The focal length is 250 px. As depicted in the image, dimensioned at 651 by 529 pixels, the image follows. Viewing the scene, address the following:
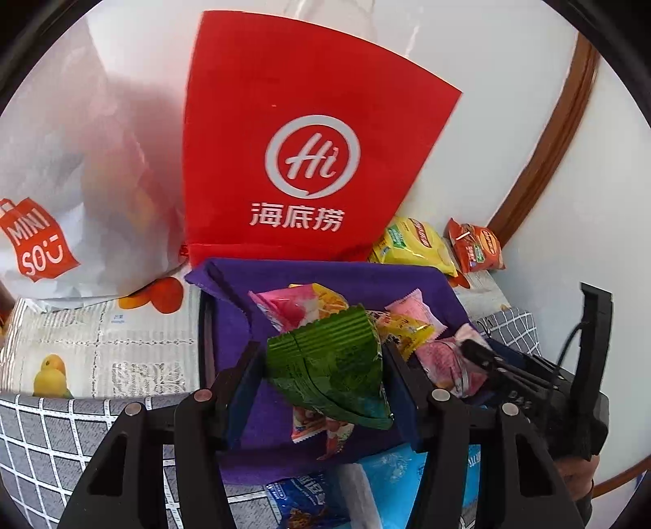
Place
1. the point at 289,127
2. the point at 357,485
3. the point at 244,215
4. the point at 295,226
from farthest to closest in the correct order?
the point at 295,226
the point at 244,215
the point at 289,127
the point at 357,485

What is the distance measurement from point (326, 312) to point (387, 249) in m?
0.183

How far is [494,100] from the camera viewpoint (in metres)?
0.276

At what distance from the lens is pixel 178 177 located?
23.5 cm

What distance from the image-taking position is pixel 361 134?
18.8 centimetres

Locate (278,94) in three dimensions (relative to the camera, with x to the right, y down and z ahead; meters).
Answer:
(-0.031, -0.139, 0.144)

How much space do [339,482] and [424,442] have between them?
0.489 feet

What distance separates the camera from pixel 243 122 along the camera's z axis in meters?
0.155

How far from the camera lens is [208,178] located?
184 millimetres

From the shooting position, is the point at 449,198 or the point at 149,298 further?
the point at 449,198

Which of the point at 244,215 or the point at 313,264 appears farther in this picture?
the point at 313,264

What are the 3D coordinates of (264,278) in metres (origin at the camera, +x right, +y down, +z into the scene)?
(-0.061, -0.004, 0.266)

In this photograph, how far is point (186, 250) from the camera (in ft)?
0.912

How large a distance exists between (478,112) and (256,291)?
46.5 centimetres

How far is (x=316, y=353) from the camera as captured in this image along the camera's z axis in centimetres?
10.4

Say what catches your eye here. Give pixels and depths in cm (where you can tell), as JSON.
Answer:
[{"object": "green pack", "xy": [329, 361], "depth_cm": 10.2}, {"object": "red paper bag", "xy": [309, 162], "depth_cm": 20.1}, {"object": "white shopping bag", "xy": [81, 183]}]

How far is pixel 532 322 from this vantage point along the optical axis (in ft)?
1.417

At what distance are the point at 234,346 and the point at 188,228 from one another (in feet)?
0.403
